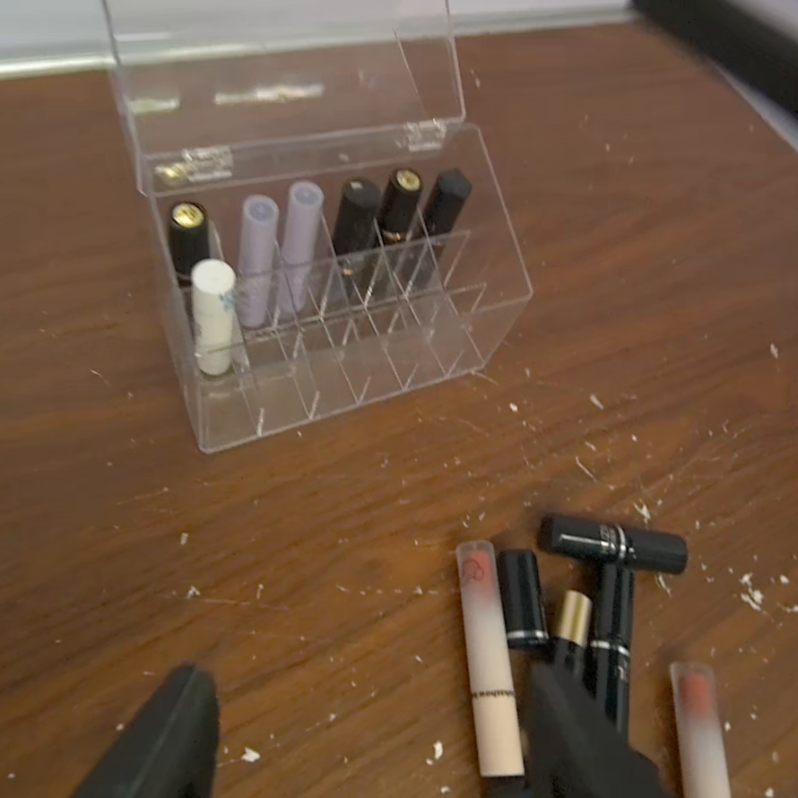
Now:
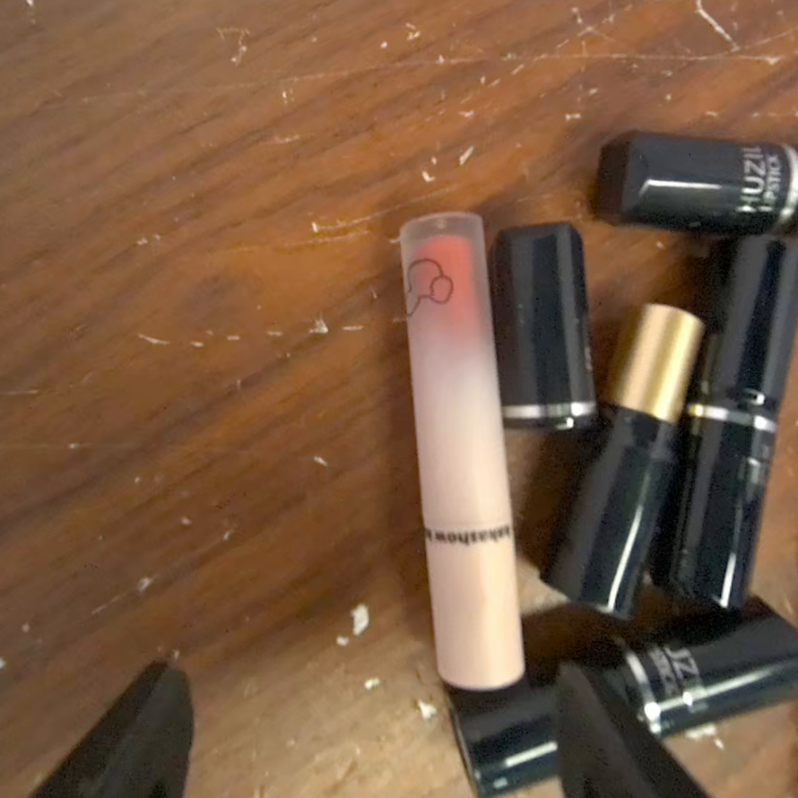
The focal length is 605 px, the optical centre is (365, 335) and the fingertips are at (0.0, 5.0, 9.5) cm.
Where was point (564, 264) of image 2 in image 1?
[529, 568]
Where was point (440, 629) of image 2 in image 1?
[481, 746]
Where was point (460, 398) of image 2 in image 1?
[486, 625]
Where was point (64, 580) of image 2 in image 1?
[293, 711]
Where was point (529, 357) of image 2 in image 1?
[516, 609]
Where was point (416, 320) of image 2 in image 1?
[466, 587]
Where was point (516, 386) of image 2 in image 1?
[512, 622]
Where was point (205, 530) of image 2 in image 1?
[363, 690]
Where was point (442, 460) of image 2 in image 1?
[479, 655]
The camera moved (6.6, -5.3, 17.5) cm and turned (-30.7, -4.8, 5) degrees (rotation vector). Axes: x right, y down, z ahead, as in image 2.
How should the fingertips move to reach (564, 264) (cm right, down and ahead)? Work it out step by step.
Same point in image 1: (529, 568)
Lens distortion: small, but non-square pixels can throw off triangulation
Estimated depth ≈ 13.1 cm
Right of the camera = (x - centre x) × depth / focal length = (564 - 365) × 13.1 / 605 = 4.3 cm
Down from the camera = (y - centre y) × depth / focal length = (264 - 335) × 13.1 / 605 = -1.5 cm
From the fingertips = (right, down, depth) - fingertips = (4.3, -1.5, 13.1) - (0.0, 5.0, 9.5) = (4.3, -6.5, 3.6) cm
Is that point where the fingertips would close? no
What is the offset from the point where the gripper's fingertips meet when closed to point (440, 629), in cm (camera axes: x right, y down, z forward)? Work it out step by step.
Same point in image 1: (481, 746)
Lens distortion: small, but non-square pixels can throw off triangulation
Estimated depth ≈ 12.9 cm
Right of the camera ≈ 1.6 cm
Down from the camera ≈ 5.8 cm
From the fingertips = (right, down, depth) - fingertips = (1.6, 5.8, 12.9) - (0.0, 5.0, 9.5) = (1.6, 0.8, 3.4) cm
Is that point where the fingertips would close? no
